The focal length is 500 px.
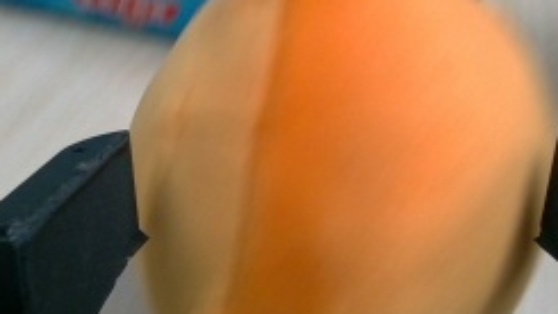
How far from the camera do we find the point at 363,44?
7.9 cm

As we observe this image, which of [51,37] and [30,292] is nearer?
[30,292]

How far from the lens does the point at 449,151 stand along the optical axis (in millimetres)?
78

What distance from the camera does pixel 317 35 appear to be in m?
0.079

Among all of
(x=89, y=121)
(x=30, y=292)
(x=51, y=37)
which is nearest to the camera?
(x=30, y=292)

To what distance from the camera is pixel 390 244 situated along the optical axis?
8.8 centimetres

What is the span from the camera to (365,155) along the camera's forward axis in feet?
0.293

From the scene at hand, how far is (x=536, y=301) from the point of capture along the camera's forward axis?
7.66 inches

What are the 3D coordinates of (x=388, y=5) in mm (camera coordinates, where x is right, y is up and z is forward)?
(18, 26, 81)

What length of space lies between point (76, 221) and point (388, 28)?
2.24 inches

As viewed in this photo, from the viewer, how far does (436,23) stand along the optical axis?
83 millimetres

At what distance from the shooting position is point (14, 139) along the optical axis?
0.226 m

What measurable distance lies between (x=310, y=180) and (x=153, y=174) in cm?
3.1

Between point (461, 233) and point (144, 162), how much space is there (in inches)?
2.40

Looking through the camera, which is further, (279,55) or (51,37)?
(51,37)

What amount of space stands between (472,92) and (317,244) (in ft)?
0.123

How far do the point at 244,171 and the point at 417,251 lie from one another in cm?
3.5

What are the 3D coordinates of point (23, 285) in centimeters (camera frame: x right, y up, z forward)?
(-3.1, -1.6, 6.2)

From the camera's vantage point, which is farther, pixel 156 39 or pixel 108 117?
pixel 156 39

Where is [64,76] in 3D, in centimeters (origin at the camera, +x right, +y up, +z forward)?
(-11.0, 4.2, 25.6)

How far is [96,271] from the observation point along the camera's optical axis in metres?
0.081

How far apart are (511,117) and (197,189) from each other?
0.188 feet

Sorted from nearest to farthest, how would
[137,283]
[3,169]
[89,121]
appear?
1. [137,283]
2. [3,169]
3. [89,121]
